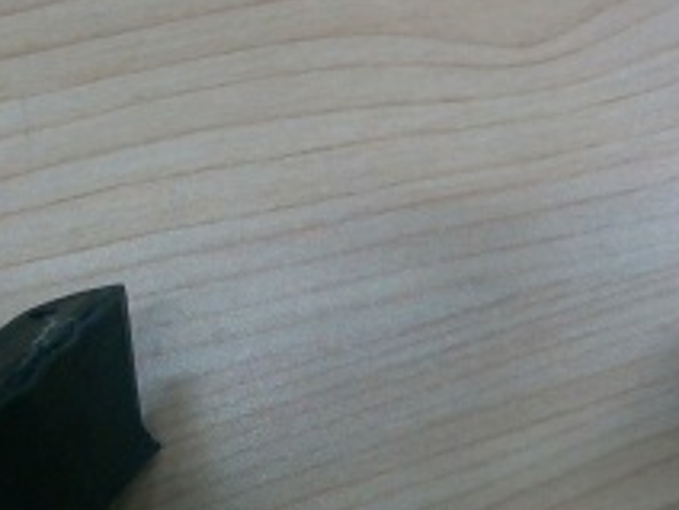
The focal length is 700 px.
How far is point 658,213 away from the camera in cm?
11.2

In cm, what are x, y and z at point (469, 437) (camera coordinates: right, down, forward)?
(1.8, 2.6, 9.6)

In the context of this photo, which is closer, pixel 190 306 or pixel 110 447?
pixel 110 447

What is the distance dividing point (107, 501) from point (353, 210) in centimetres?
5.8

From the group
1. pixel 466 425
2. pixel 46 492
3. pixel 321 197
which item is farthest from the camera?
pixel 321 197

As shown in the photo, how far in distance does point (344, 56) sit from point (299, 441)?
0.072 m

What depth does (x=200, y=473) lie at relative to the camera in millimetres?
97

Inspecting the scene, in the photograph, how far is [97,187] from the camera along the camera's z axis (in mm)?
122

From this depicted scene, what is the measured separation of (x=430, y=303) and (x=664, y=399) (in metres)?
0.037

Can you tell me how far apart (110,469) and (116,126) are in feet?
0.220

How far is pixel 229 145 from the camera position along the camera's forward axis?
0.124m

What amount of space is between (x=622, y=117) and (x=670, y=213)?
21mm

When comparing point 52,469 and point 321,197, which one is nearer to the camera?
point 52,469

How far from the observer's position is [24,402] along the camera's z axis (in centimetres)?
6.8

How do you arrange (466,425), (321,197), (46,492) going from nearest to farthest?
(46,492), (466,425), (321,197)

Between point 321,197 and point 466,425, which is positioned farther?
point 321,197

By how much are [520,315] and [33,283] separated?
0.077m

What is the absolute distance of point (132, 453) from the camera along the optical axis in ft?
0.310

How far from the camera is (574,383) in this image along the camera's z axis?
99mm

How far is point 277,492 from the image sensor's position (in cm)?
9.5

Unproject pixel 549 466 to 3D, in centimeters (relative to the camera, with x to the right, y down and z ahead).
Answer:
(2.9, 3.0, 9.4)

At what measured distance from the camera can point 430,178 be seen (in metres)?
0.118

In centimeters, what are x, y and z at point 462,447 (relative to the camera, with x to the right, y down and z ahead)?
(1.7, 2.7, 9.6)
